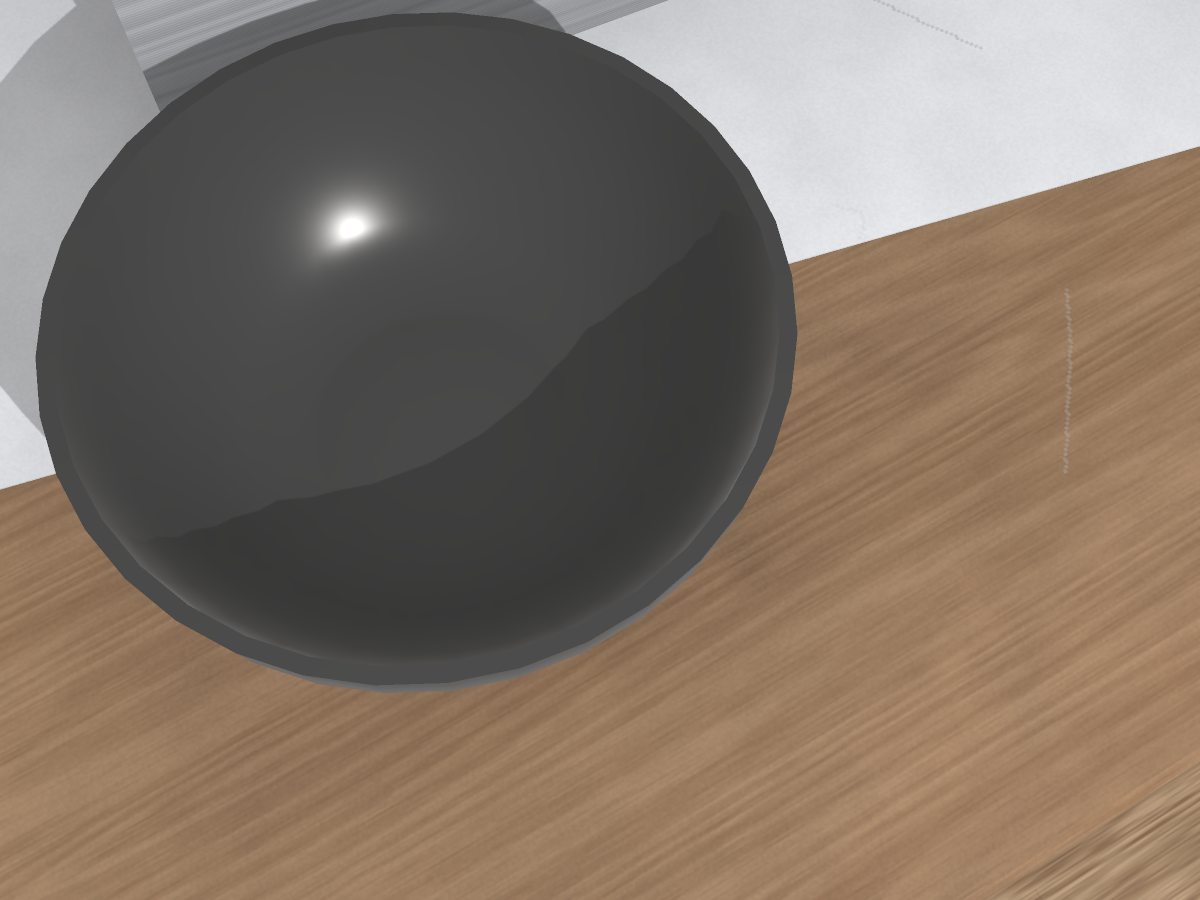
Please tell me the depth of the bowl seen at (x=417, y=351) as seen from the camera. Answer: 0.310 meters
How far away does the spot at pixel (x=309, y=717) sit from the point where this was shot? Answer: 0.285 meters
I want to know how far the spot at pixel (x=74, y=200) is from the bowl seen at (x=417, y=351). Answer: 0.083 meters
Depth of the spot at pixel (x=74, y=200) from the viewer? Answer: 0.330 meters
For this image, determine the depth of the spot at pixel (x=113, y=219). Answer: 0.278 meters
